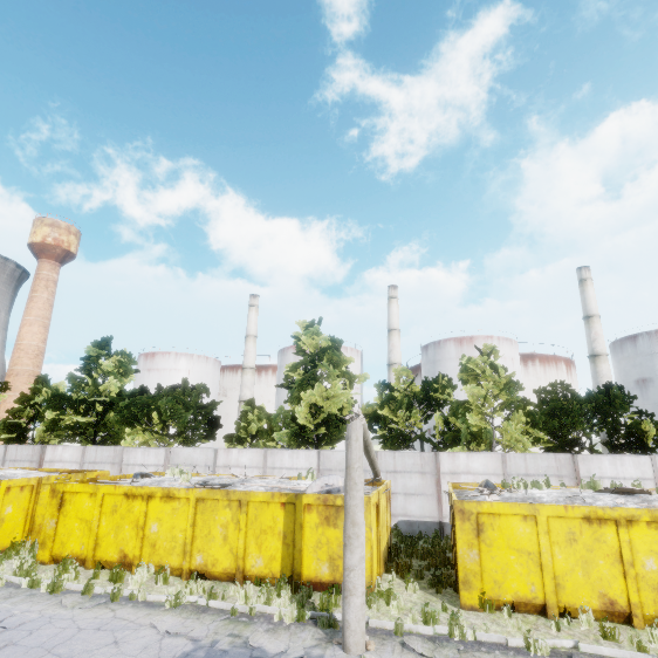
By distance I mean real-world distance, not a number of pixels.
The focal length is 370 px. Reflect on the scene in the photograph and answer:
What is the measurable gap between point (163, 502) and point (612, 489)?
14.1 metres

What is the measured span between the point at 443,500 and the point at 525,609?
24.8 ft

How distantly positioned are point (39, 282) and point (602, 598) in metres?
84.8

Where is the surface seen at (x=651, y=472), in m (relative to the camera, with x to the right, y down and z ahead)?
(13.38, 5.99, 14.86)

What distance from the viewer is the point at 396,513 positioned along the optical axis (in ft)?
55.7

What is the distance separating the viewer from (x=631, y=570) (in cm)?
866

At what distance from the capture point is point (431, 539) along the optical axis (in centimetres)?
1627

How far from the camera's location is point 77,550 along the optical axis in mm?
12774

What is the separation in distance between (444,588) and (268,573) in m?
5.21

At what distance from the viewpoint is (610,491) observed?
10.9 metres

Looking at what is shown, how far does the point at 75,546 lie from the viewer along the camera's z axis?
12.8 m

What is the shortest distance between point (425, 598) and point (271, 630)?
172 inches

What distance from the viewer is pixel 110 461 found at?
21824mm

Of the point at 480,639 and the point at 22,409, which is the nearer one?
the point at 480,639

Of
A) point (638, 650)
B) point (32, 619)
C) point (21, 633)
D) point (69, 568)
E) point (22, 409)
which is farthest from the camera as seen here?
point (22, 409)

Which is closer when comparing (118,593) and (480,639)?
(480,639)

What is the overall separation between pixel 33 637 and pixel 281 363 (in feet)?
153

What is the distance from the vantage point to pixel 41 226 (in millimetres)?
69843

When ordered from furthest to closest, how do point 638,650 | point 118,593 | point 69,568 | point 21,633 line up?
point 69,568 → point 118,593 → point 21,633 → point 638,650

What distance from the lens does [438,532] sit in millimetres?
14989

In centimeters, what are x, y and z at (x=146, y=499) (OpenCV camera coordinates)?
(-606, 575, 1258)

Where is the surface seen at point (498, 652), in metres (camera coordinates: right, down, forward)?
(3.52, 6.74, 7.43)
